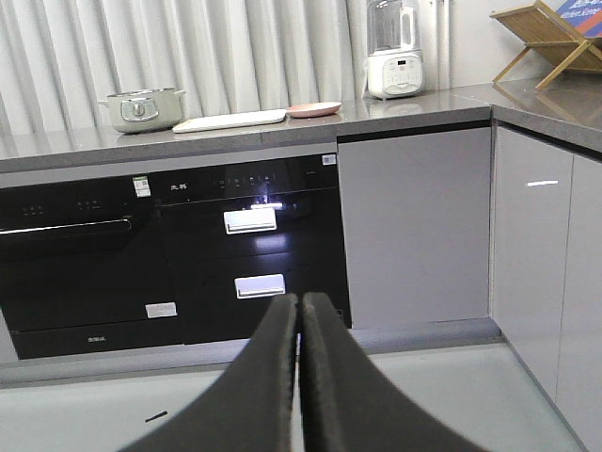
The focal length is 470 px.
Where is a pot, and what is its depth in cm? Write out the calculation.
Position in the image: (143, 110)
Opposite edges: (110, 114), (181, 106)
Span in pixels = √((181 − 110)² + (114 − 106)²) = 71 px
Physical span ≈ 24.1 cm
Depth = focal length × physical span ÷ span in pixels = 470 × 24.1 ÷ 71 = 159.5 cm
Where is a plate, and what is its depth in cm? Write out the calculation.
Position in the image: (321, 108)
Opposite edges: (287, 112), (338, 107)
Span in pixels = √((338 − 287)² + (112 − 107)²) = 51 px
Physical span ≈ 17.5 cm
Depth = focal length × physical span ÷ span in pixels = 470 × 17.5 ÷ 51 = 161.3 cm
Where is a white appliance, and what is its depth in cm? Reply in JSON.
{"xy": [396, 71], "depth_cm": 174.6}
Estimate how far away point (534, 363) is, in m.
1.335
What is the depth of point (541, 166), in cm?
113.2
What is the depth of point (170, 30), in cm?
191.8
